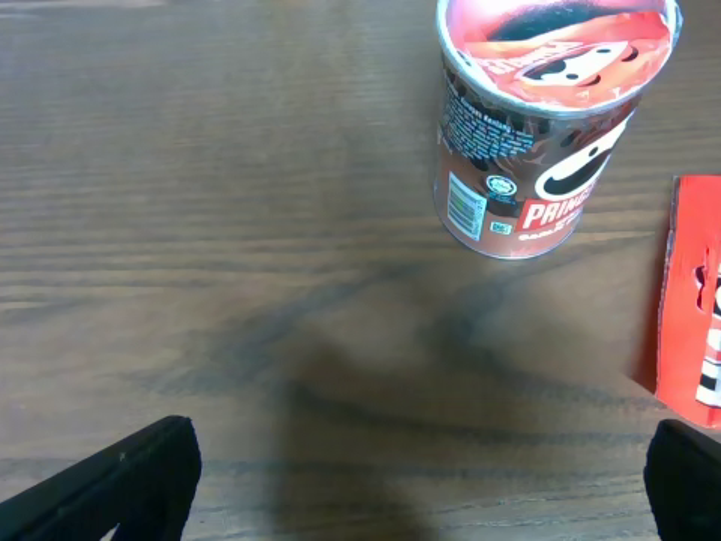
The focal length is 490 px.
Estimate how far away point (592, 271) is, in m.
0.213
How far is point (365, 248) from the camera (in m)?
0.219
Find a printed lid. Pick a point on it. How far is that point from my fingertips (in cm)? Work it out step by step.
Where the fingertips would meet: pixel (413, 443), depth ≈ 9.5 cm
Printed lid: pixel (562, 54), depth ≈ 13.3 cm
Ahead = object depth − fingertip depth = 13.3 − 9.5 = 3.8 cm
Right of the fingertips ≈ 4.0 cm
Down from the fingertips ≈ -9.3 cm
Total distance = √(ahead² + right² + down²) = √(3.8² + 4.0² + (-9.3)²) = 10.8 cm
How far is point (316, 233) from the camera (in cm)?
22.2
